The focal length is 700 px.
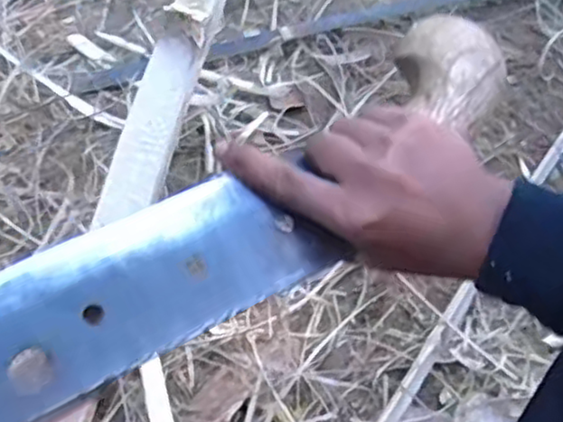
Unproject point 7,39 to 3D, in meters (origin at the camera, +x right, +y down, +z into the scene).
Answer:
(-0.469, -0.295, 1.203)

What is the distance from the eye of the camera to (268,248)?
0.360 metres

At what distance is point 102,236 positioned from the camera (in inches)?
13.71

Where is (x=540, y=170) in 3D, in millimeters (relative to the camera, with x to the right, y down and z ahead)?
(418, -66, 1117)

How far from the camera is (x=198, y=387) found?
0.850 meters

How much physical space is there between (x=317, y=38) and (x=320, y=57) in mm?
52

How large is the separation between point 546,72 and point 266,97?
540 millimetres

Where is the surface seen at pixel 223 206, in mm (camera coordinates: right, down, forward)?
(-30, -2, 366)

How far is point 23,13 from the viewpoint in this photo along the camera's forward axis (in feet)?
4.128

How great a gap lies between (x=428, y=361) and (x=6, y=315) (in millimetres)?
636

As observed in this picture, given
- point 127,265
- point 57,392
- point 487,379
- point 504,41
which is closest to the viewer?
point 57,392

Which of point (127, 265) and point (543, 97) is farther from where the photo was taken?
point (543, 97)

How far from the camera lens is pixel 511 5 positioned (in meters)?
1.423

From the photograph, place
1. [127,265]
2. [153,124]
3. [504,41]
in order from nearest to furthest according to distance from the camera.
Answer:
[127,265]
[153,124]
[504,41]

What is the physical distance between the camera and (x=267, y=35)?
1.254m

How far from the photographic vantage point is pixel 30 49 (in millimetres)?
1212

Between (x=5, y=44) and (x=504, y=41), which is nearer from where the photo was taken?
(x=5, y=44)

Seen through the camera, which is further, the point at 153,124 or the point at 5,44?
the point at 5,44

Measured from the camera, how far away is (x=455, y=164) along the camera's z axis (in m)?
0.368

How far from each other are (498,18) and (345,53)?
0.395 m

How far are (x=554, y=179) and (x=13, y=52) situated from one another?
0.922 m

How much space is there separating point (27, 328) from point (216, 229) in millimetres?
100

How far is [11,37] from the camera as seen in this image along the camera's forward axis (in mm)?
1210
